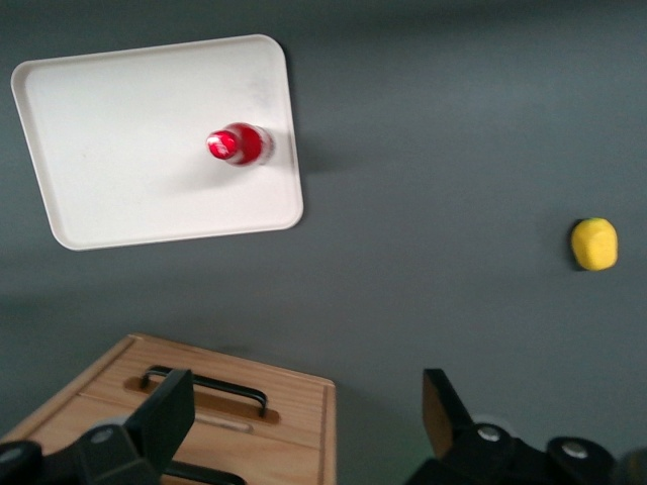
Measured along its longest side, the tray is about 38.2 centimetres.
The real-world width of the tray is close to 27.1 centimetres.
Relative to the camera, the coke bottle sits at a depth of 38.7 centimetres.
